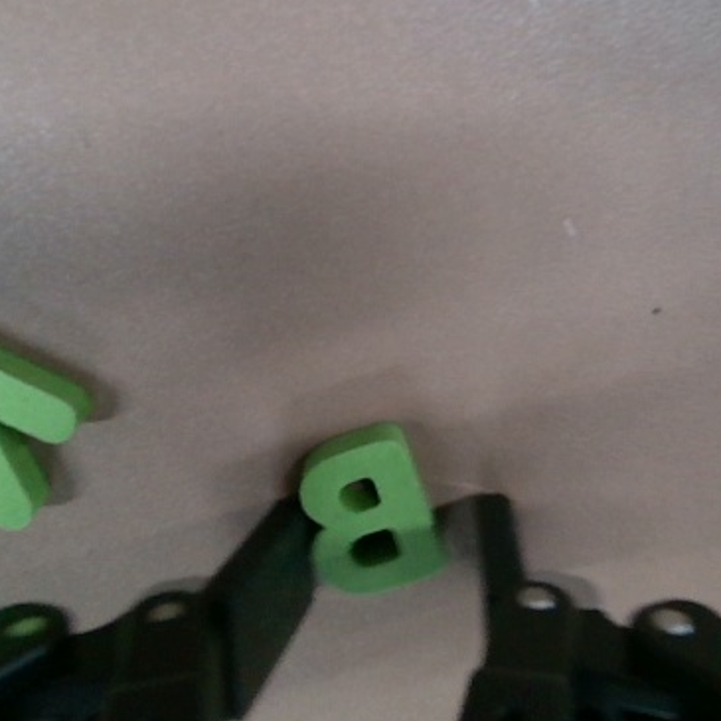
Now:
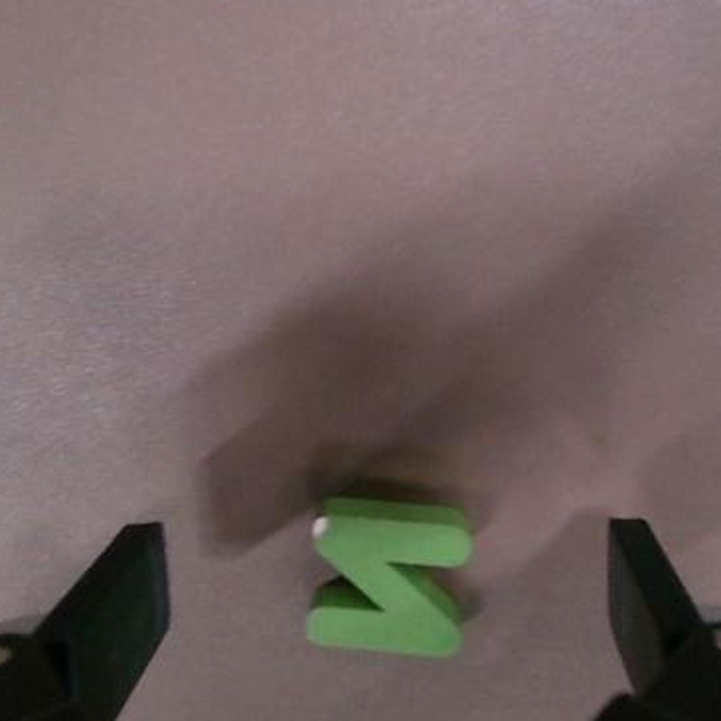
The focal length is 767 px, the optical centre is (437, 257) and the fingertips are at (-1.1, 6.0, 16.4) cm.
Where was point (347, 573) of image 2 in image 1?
out of view
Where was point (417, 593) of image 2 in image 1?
[2, 456]
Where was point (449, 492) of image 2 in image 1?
[77, 368]
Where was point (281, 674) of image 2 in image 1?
out of view
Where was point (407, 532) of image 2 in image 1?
[14, 390]
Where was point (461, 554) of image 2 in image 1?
[62, 432]
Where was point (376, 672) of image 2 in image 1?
out of view
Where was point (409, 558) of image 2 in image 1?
[6, 417]
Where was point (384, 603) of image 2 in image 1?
out of view
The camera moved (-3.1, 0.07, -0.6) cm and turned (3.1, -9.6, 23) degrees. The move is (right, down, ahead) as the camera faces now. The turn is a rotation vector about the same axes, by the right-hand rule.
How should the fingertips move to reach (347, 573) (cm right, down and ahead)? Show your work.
In image 1: out of view, so can't triangulate
Depth by eye ≈ 15.2 cm
Right of the camera = (x - centre x) * depth / focal length = (347 - 437) * 15.2 / 767 = -1.8 cm
Down from the camera = (y - centre y) * depth / focal length = (573 - 257) * 15.2 / 767 = 6.3 cm
Offset = (right, down, depth) - fingertips = (-1.8, 6.3, 15.2) - (-1.1, 6.0, 16.4) = (-0.7, 0.3, -1.2) cm
Between the fingers? yes
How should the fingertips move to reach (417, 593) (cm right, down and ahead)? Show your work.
In image 1: (2, 456)
Lens distortion: small
Without the rotation = (2, 456) rotated by (-3.1, 9.6, -23) degrees = (260, 609)
Parallax in x = 260 - 417 = -157 px
Pixels from centre = 260 - 437 = -177 px
Depth = (focal length * move right - pixels from centre * move ahead) / parallax = (767 * (-3.1) - (-177) * (-0.6)) / (-157) = (-2377.7 - 106.2) / (-157) = -2483.9 / (-157) = 15.8 cm
Right of the camera = (x - centre x) * depth / focal length = (417 - 437) * 15.8 / 767 = -0.4 cm
Down from the camera = (y - centre y) * depth / focal length = (593 - 257) * 15.8 / 767 = 6.9 cm
Offset = (right, down, depth) - fingertips = (-0.4, 6.9, 15.8) - (-1.1, 6.0, 16.4) = (0.7, 0.9, -0.6) cm
Between the fingers? yes
